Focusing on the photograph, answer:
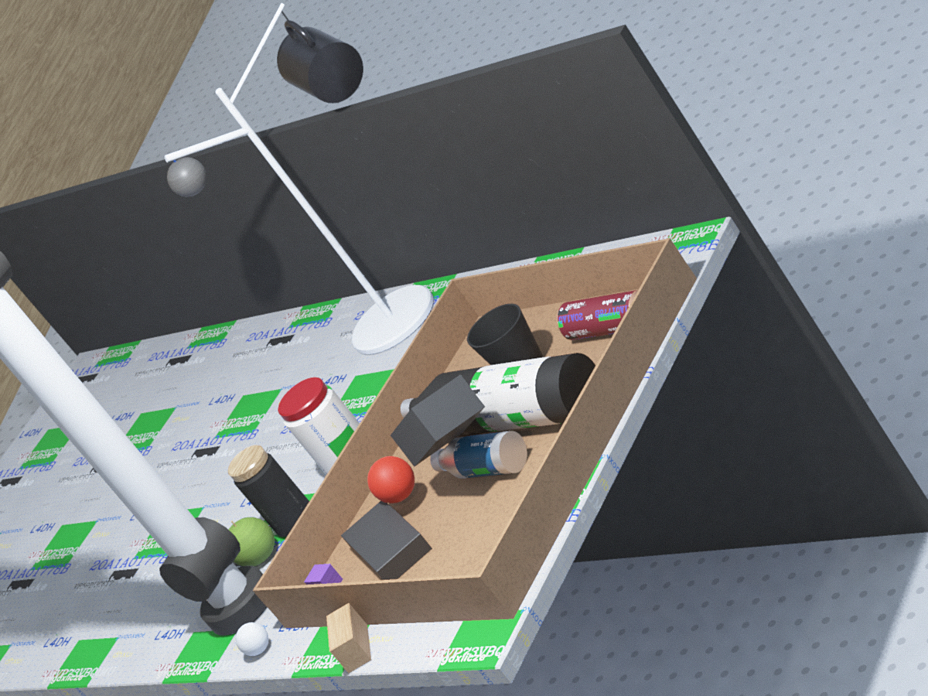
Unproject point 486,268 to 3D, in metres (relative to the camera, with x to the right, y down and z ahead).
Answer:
(0.034, -0.121, 3.259)

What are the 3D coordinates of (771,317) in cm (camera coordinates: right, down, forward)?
(44.1, -4.4, 307.3)

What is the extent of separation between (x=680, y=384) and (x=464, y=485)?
1.859 feet

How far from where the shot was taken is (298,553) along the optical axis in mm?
2832

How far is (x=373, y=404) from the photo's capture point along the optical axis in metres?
2.97

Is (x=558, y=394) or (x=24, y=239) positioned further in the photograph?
(x=24, y=239)

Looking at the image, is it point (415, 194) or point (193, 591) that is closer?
point (193, 591)

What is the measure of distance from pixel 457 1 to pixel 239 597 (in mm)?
3505

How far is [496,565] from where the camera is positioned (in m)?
2.53

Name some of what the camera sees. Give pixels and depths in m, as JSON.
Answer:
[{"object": "cup", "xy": [503, 336], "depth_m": 2.887}]

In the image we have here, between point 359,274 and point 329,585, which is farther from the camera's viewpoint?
point 359,274

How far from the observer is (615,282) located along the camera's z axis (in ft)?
9.71

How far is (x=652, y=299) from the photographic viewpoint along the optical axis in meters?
2.81

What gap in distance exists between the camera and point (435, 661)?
2.56 m

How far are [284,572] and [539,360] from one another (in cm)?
43.6

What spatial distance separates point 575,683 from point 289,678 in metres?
0.86

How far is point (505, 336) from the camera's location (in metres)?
2.89

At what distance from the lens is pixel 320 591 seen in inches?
106.16
